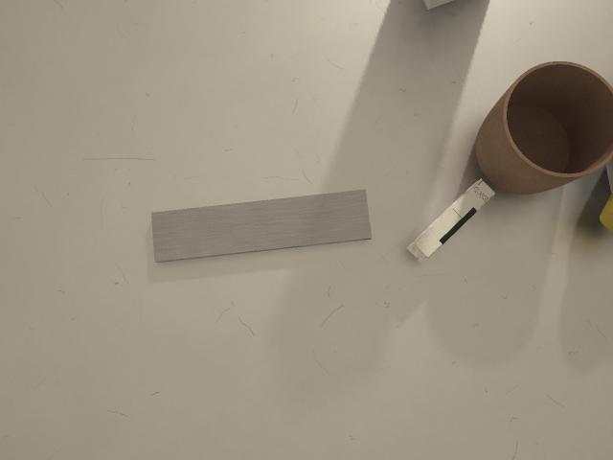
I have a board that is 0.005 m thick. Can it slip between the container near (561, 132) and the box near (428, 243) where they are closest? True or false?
true
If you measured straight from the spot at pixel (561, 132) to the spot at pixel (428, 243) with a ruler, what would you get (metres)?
0.106
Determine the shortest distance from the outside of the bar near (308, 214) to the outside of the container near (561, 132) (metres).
0.067
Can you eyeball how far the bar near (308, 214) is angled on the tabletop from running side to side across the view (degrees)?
6
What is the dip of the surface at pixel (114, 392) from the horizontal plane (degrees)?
0
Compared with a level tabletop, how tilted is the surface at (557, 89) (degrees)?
88
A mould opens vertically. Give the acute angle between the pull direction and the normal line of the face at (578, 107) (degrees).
88
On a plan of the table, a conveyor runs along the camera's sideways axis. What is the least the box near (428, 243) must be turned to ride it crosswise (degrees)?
46
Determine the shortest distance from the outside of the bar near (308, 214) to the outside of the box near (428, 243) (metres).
0.021
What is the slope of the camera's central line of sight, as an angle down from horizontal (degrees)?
82
